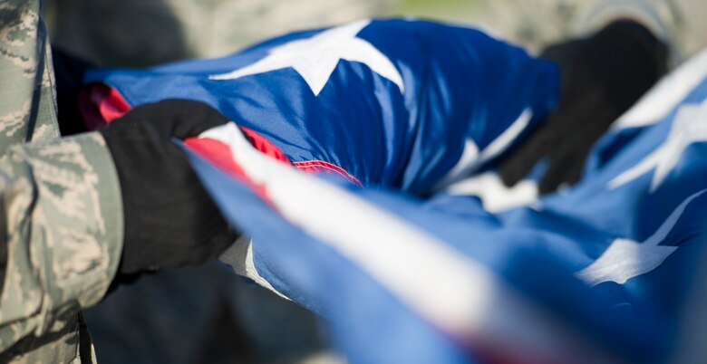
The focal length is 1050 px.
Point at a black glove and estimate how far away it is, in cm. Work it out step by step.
Location: (165, 188)
Edge pixels: (154, 103), (174, 266)
Apparent span = sqrt((174 - 154)^2 + (266 - 103)^2) = 164 px
True span ≈ 9.2 cm
Distance = focal length * true span / apparent span = 1050 * 9.2 / 164 = 58.9 cm
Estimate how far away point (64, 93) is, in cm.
75.5
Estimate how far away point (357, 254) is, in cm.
50.2
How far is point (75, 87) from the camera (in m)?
0.767
